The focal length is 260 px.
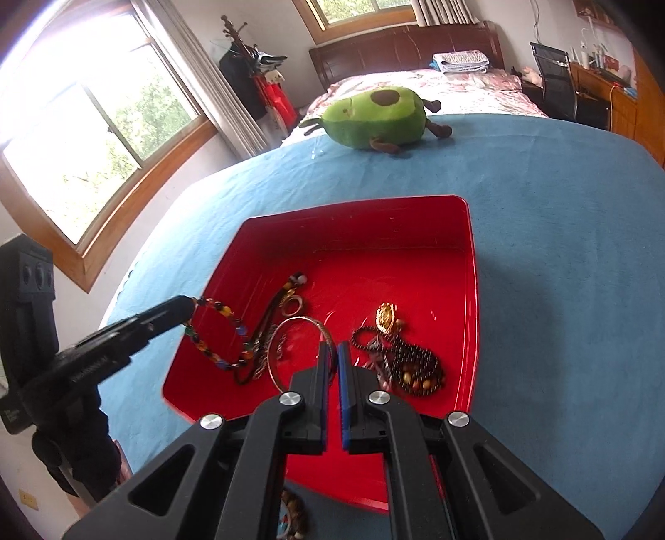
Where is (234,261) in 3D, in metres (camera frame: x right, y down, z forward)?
(-0.115, -0.026, 0.283)

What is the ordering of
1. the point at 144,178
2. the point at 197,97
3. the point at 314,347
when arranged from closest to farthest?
the point at 314,347, the point at 144,178, the point at 197,97

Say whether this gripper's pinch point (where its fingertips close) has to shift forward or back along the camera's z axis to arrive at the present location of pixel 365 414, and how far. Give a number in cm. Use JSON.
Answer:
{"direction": "back", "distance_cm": 5.3}

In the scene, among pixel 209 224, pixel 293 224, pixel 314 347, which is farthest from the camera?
pixel 209 224

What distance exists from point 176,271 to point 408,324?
0.445 m

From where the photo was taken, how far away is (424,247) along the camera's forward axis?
0.242m

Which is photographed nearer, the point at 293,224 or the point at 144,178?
the point at 293,224

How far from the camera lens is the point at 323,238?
28.3 cm

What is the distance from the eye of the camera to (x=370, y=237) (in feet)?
0.852

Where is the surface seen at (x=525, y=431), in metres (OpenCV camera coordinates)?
(0.144, 0.111, 0.125)

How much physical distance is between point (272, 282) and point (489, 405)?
0.880 ft

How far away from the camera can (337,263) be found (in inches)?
11.35

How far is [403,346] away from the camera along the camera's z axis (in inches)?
7.82

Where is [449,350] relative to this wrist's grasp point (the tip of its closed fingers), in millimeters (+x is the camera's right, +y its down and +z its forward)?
(95, 19, 59)

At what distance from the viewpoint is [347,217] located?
0.250 metres

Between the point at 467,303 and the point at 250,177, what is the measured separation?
1.796 ft

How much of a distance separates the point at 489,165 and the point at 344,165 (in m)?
0.240

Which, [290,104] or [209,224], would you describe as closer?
[209,224]

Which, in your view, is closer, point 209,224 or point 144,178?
point 209,224

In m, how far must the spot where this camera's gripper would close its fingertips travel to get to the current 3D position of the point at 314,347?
0.114

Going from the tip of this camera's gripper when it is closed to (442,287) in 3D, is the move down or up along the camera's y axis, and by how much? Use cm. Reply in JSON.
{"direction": "up", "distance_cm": 3.2}

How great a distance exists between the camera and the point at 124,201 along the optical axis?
1.058 metres

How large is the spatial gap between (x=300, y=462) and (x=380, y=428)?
156mm

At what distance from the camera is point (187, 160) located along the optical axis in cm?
141.2

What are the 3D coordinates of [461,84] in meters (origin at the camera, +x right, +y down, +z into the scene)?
(0.930, -1.436, 1.247)

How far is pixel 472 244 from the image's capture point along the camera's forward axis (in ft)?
0.521

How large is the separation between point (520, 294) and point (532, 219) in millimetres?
104
